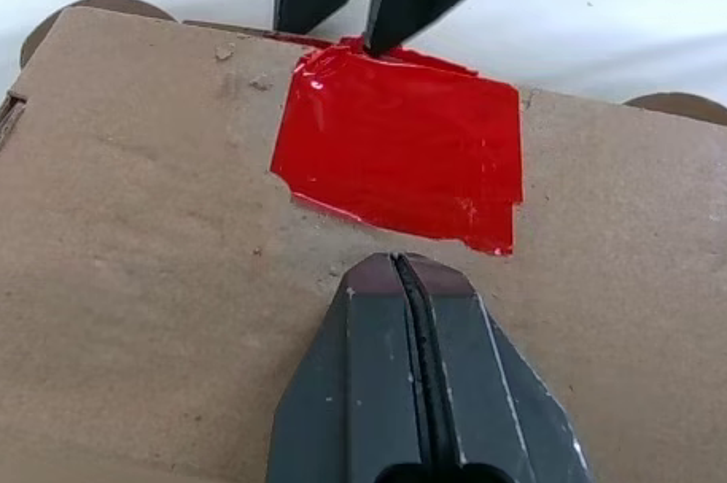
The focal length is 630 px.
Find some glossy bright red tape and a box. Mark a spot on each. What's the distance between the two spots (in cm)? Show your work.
Glossy bright red tape: pixel (403, 140), depth: about 12.5 cm
Box: pixel (81, 342), depth: about 9.3 cm
Difference across the image: about 6.1 cm
Depth difference = 12.5 - 9.3 = 3.2 cm
Total distance = sqrt(difference across the image^2 + depth difference^2) = sqrt(6.1^2 + 3.2^2) = 6.9 cm
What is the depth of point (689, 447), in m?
0.092
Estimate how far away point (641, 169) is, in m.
0.125
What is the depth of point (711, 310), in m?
0.108
